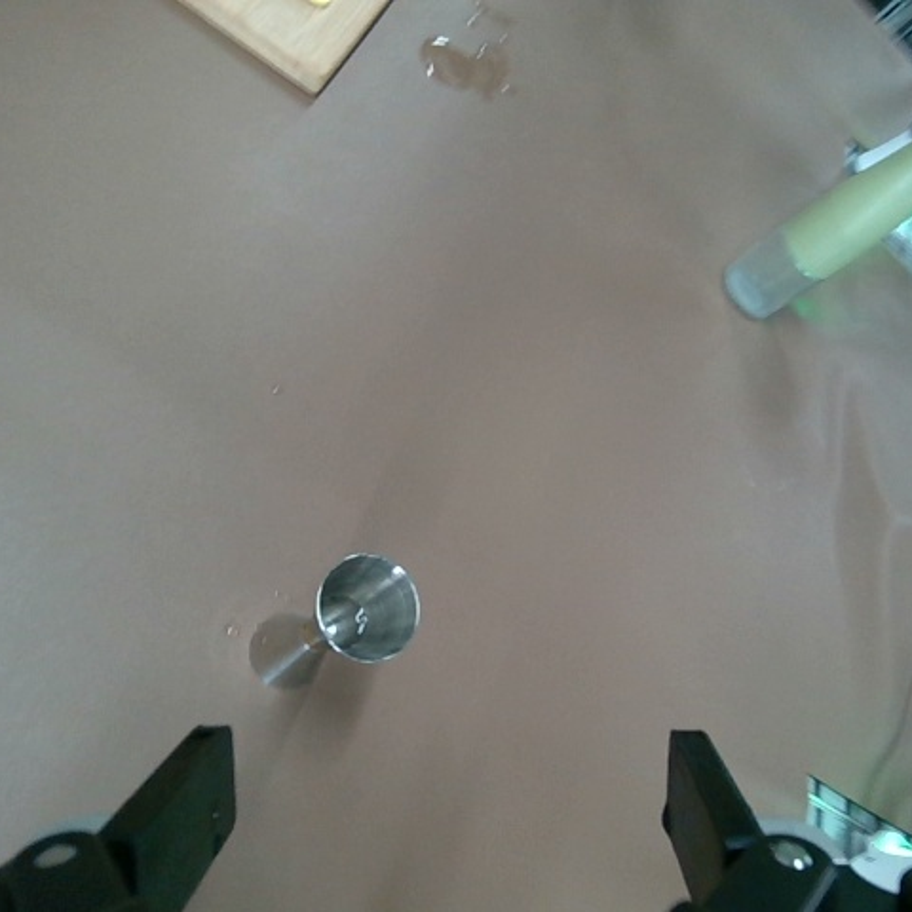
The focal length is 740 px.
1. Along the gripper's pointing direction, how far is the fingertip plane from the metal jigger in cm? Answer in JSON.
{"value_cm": 16.9}
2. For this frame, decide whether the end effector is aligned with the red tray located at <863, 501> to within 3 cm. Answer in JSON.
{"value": null}
